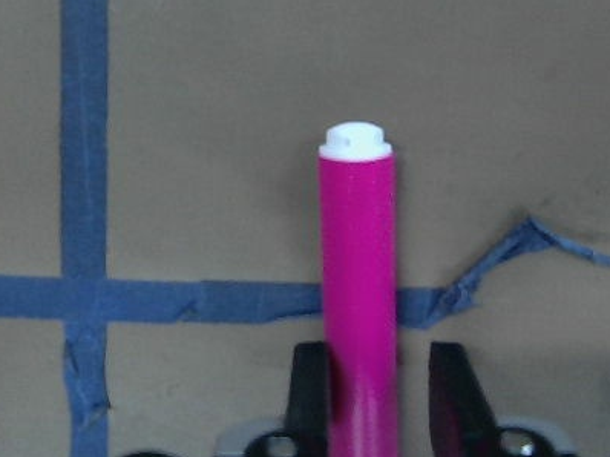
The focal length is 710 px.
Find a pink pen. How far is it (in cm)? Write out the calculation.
Position in the image: (356, 155)
Edge pixels: (324, 311), (394, 311)
Size in pixels = 394 - 324 = 70 px
Physical size ≈ 1.5 cm
Depth = focal length * physical size / size in pixels = 710 * 1.5 / 70 = 15.2 cm
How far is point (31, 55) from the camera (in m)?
0.152
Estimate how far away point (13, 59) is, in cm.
15.2
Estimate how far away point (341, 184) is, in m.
0.145
